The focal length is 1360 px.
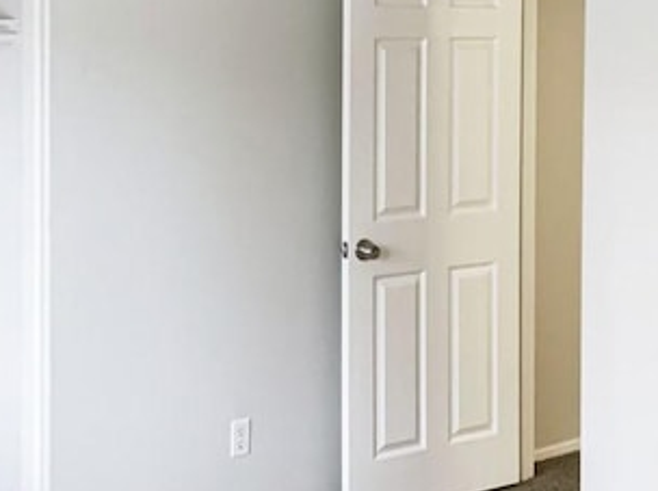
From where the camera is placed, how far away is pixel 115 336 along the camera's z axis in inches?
149

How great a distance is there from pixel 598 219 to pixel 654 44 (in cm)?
44

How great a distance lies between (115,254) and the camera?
3.77 meters

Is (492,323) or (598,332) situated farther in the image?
(492,323)

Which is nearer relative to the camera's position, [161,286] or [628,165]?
[628,165]

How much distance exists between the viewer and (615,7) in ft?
10.7

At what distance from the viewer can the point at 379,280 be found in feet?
14.0

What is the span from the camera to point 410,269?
4.33 meters

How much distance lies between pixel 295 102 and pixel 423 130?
436 millimetres

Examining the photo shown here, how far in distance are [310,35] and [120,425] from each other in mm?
1312

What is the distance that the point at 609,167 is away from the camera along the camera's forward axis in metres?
3.30

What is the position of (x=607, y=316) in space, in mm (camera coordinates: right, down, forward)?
(664, 171, 3340)

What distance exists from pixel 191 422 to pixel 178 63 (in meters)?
1.06

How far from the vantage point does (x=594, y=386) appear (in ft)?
11.1

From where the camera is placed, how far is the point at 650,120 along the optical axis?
10.5 feet

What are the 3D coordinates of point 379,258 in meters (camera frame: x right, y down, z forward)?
(0.16, 0.04, 4.24)

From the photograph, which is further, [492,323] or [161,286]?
[492,323]

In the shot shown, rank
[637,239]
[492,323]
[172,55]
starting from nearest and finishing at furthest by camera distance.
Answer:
[637,239] → [172,55] → [492,323]

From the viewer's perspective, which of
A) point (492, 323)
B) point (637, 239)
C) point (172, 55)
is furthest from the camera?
point (492, 323)

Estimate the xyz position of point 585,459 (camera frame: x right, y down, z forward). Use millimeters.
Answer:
(627, 527, 3425)

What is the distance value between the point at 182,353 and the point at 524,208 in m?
1.36

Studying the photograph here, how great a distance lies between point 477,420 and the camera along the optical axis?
15.1 ft

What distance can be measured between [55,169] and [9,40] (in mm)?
555
